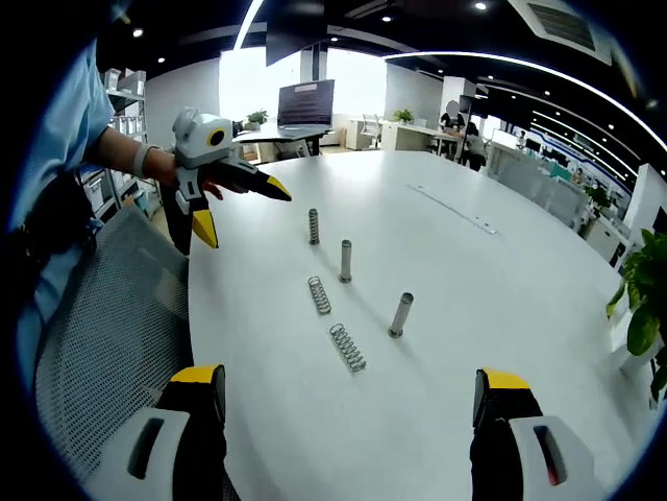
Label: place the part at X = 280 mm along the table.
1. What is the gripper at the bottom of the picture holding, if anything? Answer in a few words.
Nothing, it is empty.
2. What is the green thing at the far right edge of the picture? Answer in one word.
Plant
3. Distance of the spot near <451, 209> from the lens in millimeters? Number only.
492
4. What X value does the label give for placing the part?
The label gives an X value of 280 mm.
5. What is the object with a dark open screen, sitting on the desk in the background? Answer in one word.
Laptop
